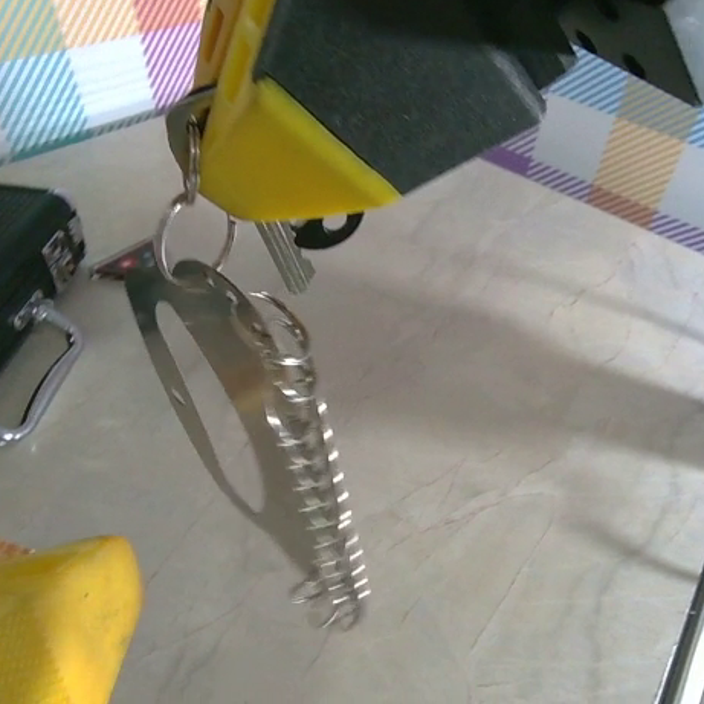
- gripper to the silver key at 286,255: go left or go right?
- Left.
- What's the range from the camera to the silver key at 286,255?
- 14.6 cm.
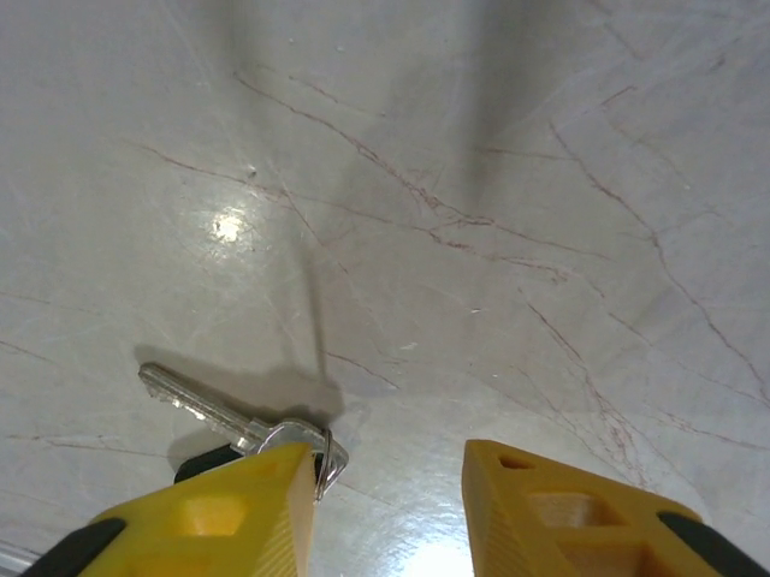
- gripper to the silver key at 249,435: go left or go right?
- Left.
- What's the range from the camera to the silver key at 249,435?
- 11.4 cm.
